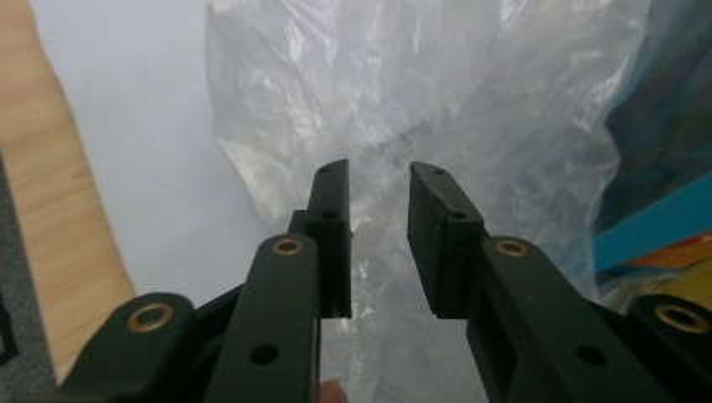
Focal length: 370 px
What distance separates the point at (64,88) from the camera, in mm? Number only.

187

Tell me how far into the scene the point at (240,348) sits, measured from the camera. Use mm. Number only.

52

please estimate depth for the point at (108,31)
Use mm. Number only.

205

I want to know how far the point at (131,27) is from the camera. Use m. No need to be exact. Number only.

0.21

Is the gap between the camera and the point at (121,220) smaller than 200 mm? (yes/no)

Yes.

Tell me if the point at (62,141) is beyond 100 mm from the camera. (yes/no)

Yes.

